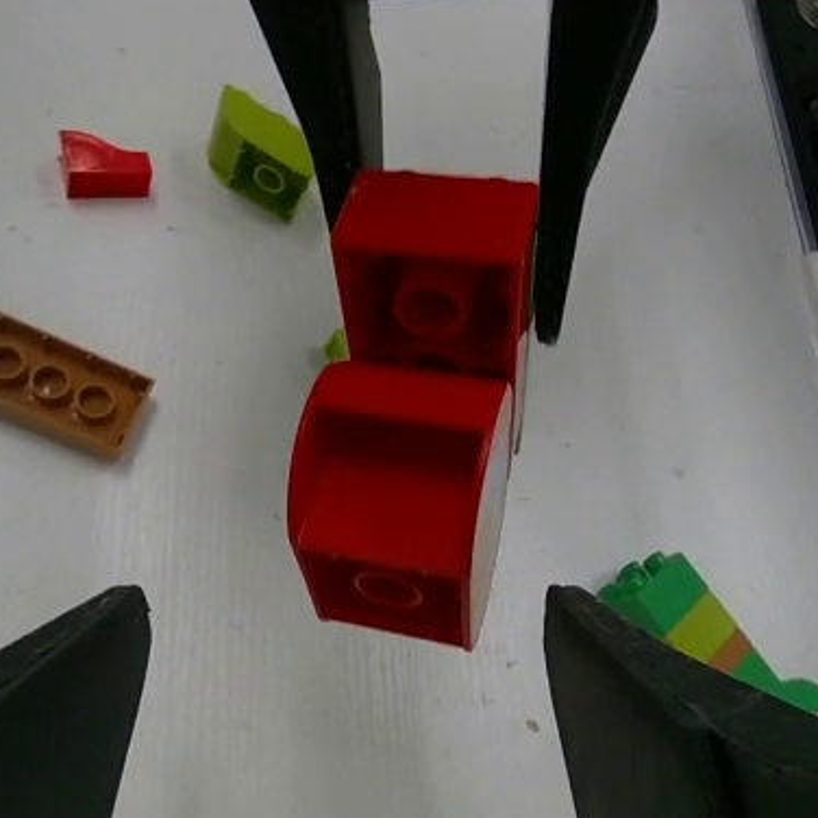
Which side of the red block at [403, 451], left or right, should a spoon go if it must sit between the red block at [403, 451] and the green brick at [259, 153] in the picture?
Left
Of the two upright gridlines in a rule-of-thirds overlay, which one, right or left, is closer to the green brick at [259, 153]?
Left
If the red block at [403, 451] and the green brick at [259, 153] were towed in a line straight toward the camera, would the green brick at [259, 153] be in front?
No
